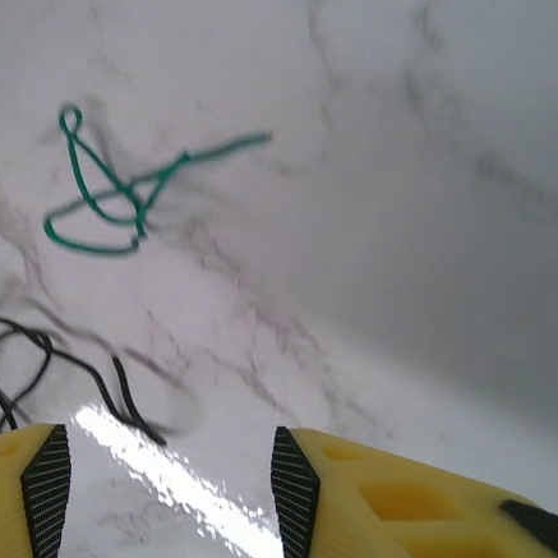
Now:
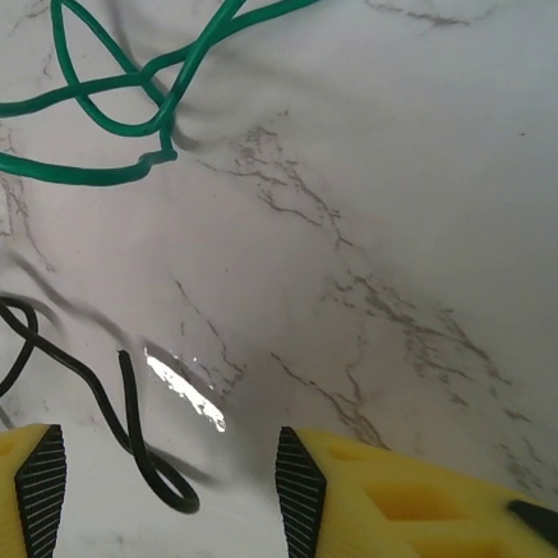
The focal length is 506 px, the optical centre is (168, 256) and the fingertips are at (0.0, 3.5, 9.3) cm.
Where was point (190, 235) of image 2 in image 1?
[155, 283]
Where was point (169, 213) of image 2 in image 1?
[141, 270]
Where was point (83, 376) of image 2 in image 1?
[89, 373]
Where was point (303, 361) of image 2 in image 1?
[224, 354]
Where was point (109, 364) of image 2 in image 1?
[104, 366]
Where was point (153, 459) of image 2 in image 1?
[141, 423]
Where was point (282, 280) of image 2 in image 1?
[210, 307]
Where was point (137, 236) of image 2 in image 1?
[120, 284]
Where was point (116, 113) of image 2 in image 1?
[111, 211]
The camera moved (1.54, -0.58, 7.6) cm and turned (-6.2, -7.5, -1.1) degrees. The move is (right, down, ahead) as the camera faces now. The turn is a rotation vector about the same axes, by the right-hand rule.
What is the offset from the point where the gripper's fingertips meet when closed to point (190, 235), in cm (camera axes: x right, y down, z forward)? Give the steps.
In image 1: (155, 283)
Lens distortion: small
With the camera's turn undone = (155, 283) rotated by (6.2, 7.5, 1.1) degrees = (222, 228)
Shift in x = 222 - 190 = 32 px
Pixels from centre = 222 - 168 = 54 px
Depth = (focal length · move right - pixels from centre · move ahead) / shift = (506 · 1.54 - 54 · 7.6) / 32 = (779.24 - 410.4) / 32 = 368.84 / 32 = 11.5 cm
Right of the camera = (x - centre x) · depth / focal length = (190 - 168) · 11.5 / 506 = 0.5 cm
Down from the camera = (y - centre y) · depth / focal length = (235 - 256) · 11.5 / 506 = -0.5 cm
From the fingertips = (right, down, depth) - fingertips = (0.5, -0.5, 11.5) - (0.0, 3.5, 9.3) = (0.5, -4.0, 2.2) cm
Between the fingers? no
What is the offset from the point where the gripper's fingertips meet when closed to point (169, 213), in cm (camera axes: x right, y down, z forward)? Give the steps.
In image 1: (141, 270)
Lens distortion: small
With the camera's turn undone = (141, 270) rotated by (6.2, 7.5, 1.1) degrees = (208, 215)
Shift in x = 208 - 169 = 39 px
Pixels from centre = 208 - 168 = 40 px
Depth = (focal length · move right - pixels from centre · move ahead) / shift = (506 · 1.54 - 40 · 7.6) / 39 = (779.24 - 304) / 39 = 475.24 / 39 = 12.2 cm
Right of the camera = (x - centre x) · depth / focal length = (169 - 168) · 12.2 / 506 = 0.0 cm
Down from the camera = (y - centre y) · depth / focal length = (213 - 256) · 12.2 / 506 = -1.0 cm
From the fingertips = (right, down, depth) - fingertips = (0.0, -1.0, 12.2) - (0.0, 3.5, 9.3) = (0.0, -4.5, 2.9) cm
Between the fingers? no
